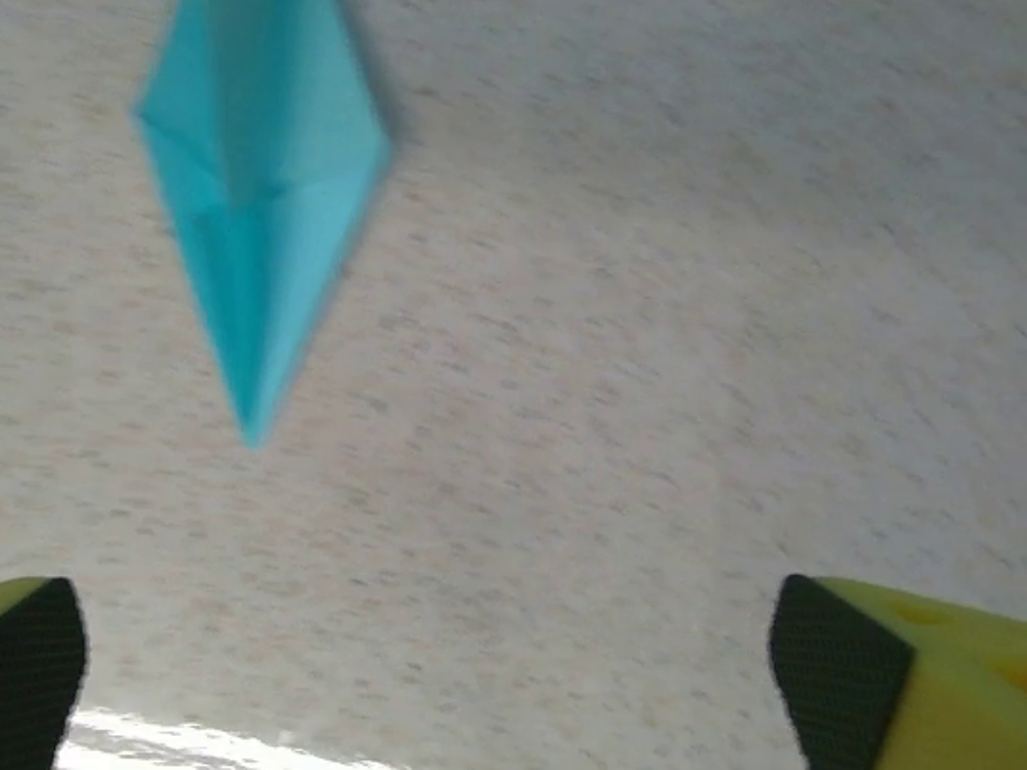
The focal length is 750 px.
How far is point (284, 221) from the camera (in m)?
0.29
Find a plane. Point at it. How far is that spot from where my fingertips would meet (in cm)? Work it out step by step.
Where the fingertips would meet: at (427, 615), depth: about 9.3 cm
Plane: at (259, 158), depth: about 29.2 cm
Ahead = object depth - fingertip depth = 29.2 - 9.3 = 19.9 cm
Right of the fingertips: about -6.3 cm
Down from the fingertips: about -10.5 cm
Distance = sqrt(ahead^2 + right^2 + down^2) = sqrt(19.9^2 + (-6.3)^2 + (-10.5)^2) = 23.4 cm
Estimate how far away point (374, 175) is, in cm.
30.4
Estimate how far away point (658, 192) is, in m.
0.30
